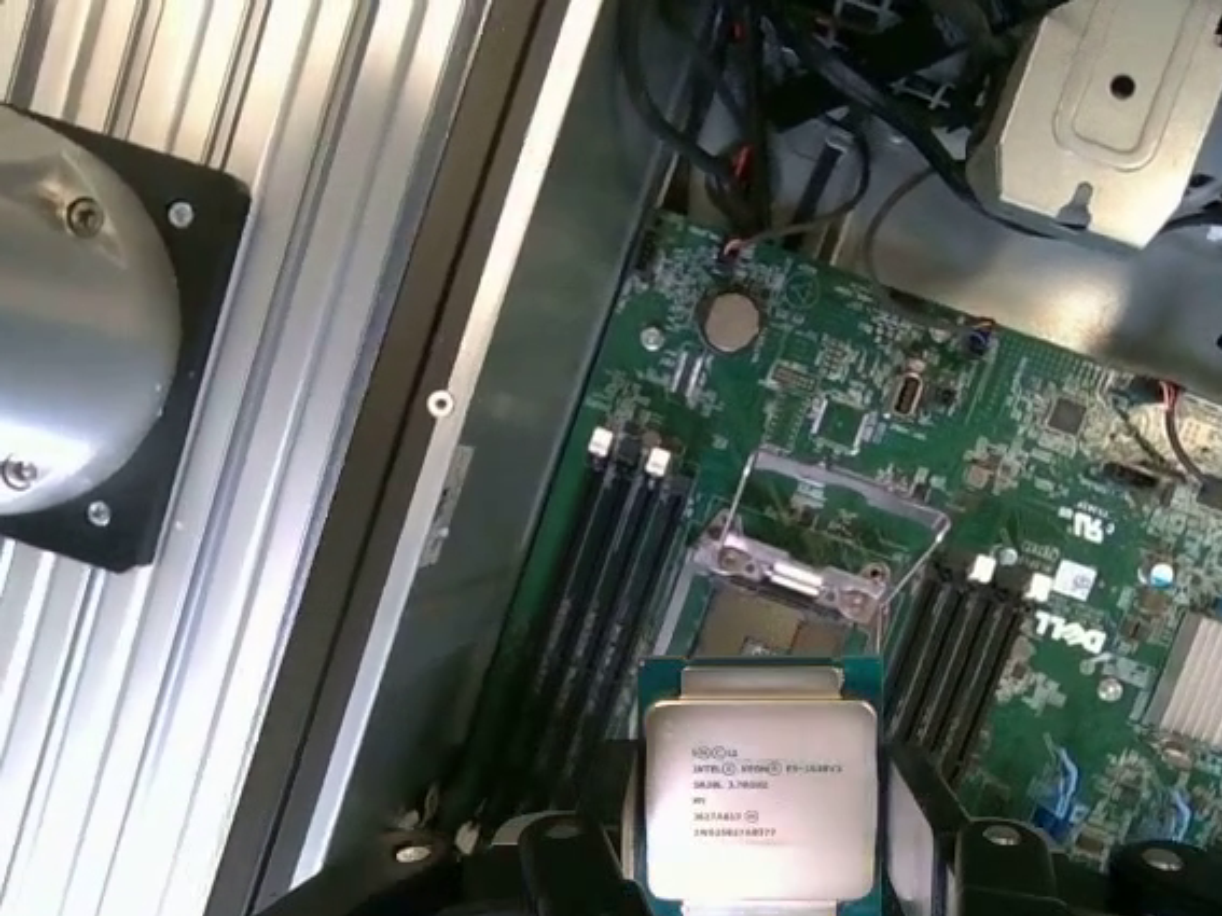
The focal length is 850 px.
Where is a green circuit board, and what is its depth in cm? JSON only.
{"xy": [1031, 442], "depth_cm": 29.5}
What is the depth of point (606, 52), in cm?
19.4
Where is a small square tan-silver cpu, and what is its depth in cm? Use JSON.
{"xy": [759, 785], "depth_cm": 14.0}
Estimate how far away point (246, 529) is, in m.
0.334
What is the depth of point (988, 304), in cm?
30.6
